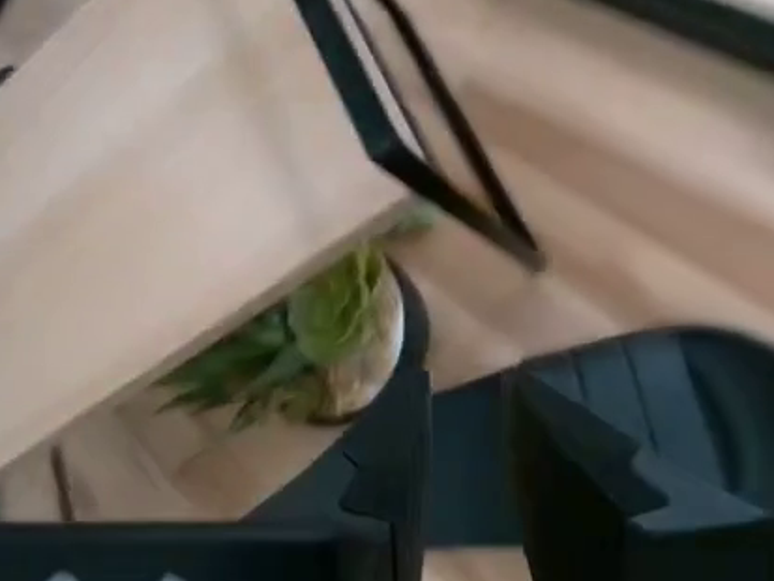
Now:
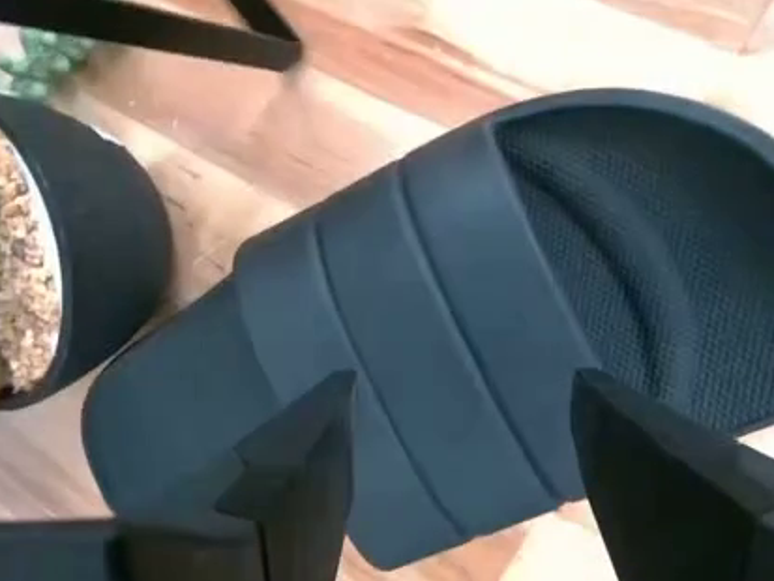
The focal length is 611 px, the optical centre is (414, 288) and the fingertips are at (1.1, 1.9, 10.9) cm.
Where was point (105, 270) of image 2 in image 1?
[413, 356]
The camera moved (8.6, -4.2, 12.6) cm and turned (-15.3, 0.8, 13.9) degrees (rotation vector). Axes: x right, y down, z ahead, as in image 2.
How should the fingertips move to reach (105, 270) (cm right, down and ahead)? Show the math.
Same point in image 1: (413, 356)
Lens distortion: small
Corrected for the turn = (413, 356) rotated by (15.3, -0.8, -13.9) degrees = (401, 193)
Disparity in x = 401 - 105 = 296 px
Pixels from centre = 401 - 414 = -13 px
Depth = (focal length · move right - pixels from centre · move ahead) / disparity = (611 · 8.6 - (-13) · 12.6) / 296 = (5254.6 - (-163.8)) / 296 = 5418.4 / 296 = 18.3 cm
Right of the camera = (x - centre x) · depth / focal length = (105 - 414) · 18.3 / 611 = -9.3 cm
Down from the camera = (y - centre y) · depth / focal length = (270 - 288) · 18.3 / 611 = -0.5 cm
From the fingertips = (right, down, depth) - fingertips = (-9.3, -0.5, 18.3) - (1.1, 1.9, 10.9) = (-10.4, -2.4, 7.4) cm
If I closed now, would that point be between the fingertips? no
